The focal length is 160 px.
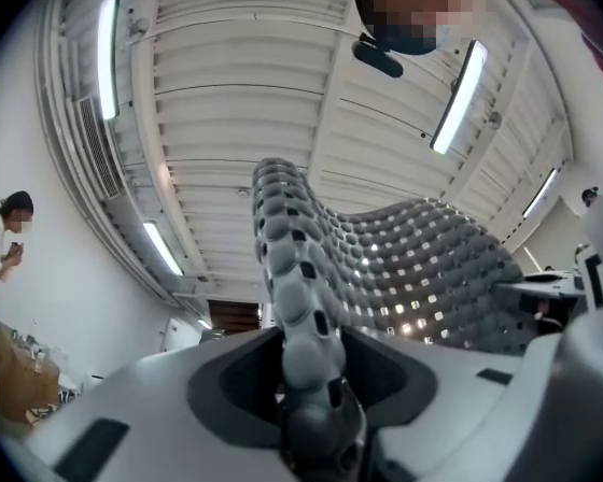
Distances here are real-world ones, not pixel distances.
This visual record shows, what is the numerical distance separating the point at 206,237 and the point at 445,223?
100.54 inches

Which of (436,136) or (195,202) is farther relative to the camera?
(195,202)

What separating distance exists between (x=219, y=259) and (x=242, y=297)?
1.028 metres

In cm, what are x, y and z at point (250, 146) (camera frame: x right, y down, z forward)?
(-48.1, -87.4, 137.7)

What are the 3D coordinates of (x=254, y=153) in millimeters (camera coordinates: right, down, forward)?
(-449, -830, 1425)

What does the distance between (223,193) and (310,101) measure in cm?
126.8

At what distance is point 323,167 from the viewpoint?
5.060ft

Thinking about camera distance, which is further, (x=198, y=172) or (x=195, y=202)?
(x=195, y=202)

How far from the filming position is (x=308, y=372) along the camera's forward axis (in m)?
0.069

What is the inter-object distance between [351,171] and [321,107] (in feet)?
2.262

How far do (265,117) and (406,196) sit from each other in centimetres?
177.5

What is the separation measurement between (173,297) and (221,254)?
76.30 inches

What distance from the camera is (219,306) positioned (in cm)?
343.9

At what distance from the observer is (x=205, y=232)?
83.97 inches

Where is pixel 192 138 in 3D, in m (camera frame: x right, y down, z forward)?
(-1.041, -0.974, 1.257)

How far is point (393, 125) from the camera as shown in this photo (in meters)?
1.201

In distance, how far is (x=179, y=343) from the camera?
3.435 meters

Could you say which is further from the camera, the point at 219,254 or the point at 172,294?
the point at 172,294

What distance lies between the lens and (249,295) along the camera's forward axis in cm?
318.9

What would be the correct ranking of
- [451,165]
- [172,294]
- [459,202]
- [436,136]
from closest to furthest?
[436,136], [451,165], [459,202], [172,294]

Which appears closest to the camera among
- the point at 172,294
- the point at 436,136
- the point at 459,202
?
the point at 436,136

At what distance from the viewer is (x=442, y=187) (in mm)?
1629

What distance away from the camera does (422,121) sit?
1121 mm
